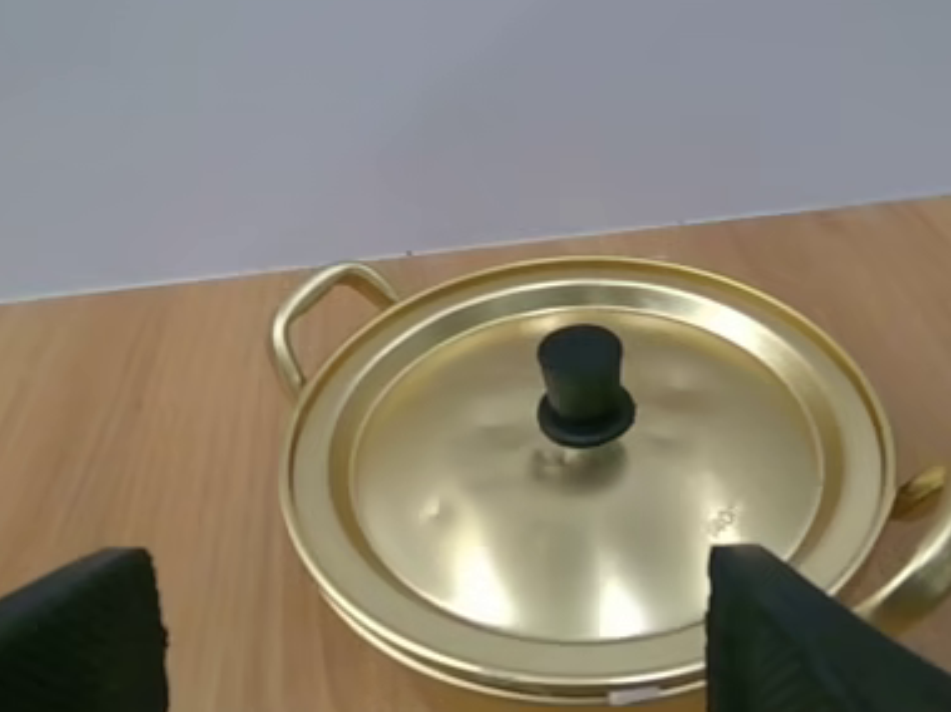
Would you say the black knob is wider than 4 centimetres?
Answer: No
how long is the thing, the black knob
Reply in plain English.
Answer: I'd say 3.3 centimetres.
